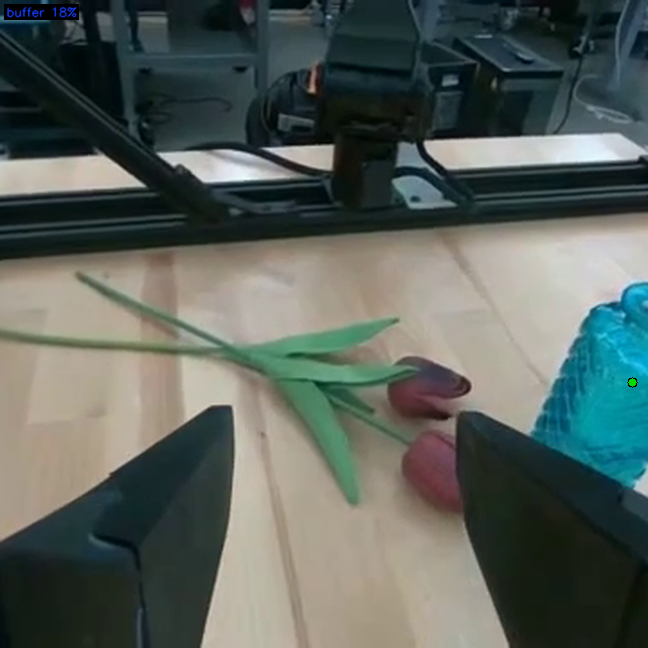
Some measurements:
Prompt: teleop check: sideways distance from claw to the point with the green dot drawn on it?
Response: 13.1 cm to the right

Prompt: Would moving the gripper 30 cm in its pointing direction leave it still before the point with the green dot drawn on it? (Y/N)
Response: N

